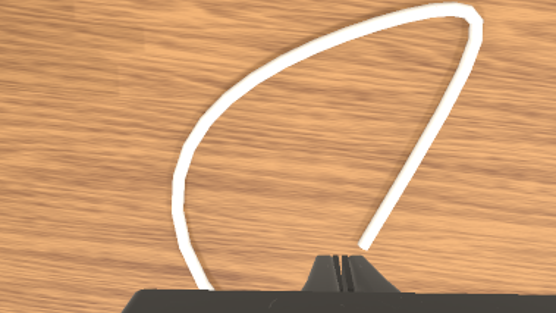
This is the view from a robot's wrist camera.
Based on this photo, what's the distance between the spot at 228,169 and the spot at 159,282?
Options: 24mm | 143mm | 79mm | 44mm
79mm

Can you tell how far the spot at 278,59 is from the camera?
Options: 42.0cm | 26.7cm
26.7cm

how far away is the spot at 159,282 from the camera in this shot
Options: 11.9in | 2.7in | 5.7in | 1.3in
11.9in

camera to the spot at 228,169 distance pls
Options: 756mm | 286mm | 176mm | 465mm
286mm

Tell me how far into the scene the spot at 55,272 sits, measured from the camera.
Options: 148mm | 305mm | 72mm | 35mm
305mm

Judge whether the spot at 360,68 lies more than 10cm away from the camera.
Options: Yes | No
Yes

